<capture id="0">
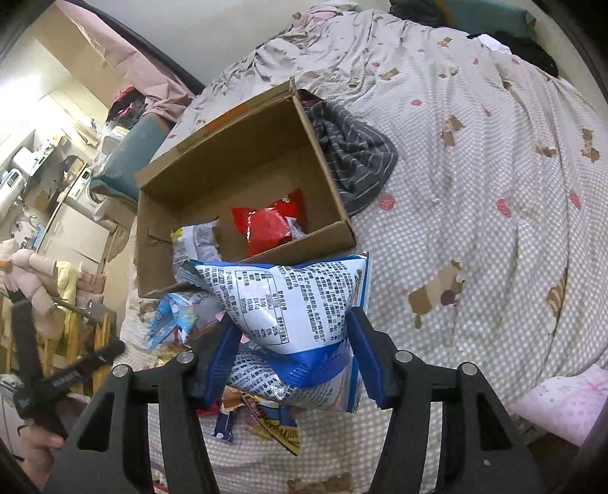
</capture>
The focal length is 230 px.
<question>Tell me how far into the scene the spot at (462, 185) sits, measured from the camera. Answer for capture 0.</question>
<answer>212 mm</answer>
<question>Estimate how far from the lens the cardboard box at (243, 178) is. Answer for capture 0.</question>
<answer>369 mm</answer>
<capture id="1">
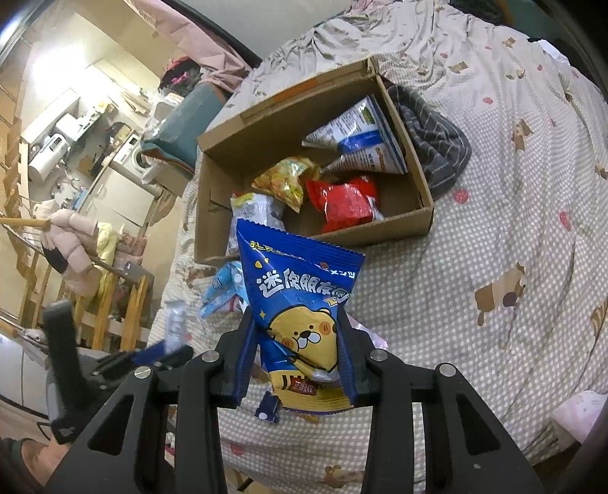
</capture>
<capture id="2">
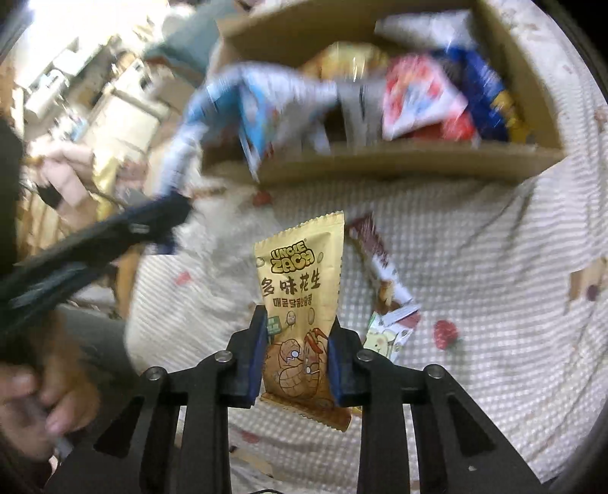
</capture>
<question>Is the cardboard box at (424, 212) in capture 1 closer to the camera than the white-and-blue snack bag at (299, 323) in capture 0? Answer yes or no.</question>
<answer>no</answer>
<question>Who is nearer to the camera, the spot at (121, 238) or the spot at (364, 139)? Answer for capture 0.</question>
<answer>the spot at (364, 139)</answer>
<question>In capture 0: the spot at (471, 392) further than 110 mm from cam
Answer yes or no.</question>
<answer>no</answer>
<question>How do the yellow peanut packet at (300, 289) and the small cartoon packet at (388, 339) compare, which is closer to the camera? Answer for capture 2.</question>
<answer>the yellow peanut packet</answer>
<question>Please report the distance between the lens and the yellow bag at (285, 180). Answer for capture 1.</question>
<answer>292 mm</answer>
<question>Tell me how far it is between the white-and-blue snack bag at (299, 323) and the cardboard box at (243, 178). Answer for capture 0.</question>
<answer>322 mm</answer>
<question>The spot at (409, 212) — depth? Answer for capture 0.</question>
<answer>245 mm</answer>
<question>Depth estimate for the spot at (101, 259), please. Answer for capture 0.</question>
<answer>2013 mm</answer>
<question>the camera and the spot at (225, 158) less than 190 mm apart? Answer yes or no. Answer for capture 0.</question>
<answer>no</answer>
